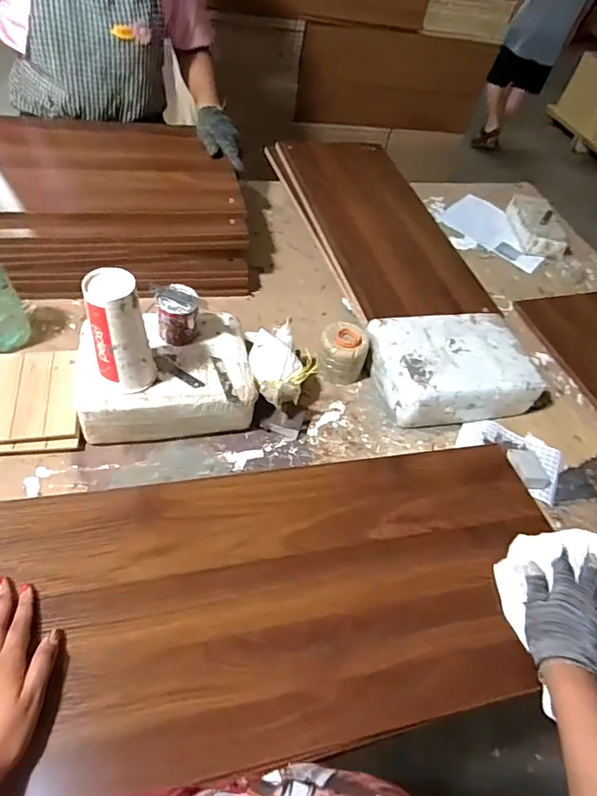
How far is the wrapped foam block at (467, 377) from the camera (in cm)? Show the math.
Edge pixels: (371, 377), (536, 367)
Actual size ≈ 31.7 cm
Size in the image = √((536 - 371)² + (377 - 367)²) = 165 px
Focal length ≈ 480 px
Distance from the camera = focal length · actual size / size in the image = 480 · 31.7 / 165 = 92.2 cm
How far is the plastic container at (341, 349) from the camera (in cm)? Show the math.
Edge pixels: (344, 321), (344, 385)
Actual size ≈ 11.9 cm
Size in the image = 385 - 321 = 64 px
Distance from the camera = focal length · actual size / size in the image = 480 · 11.9 / 64 = 89.2 cm
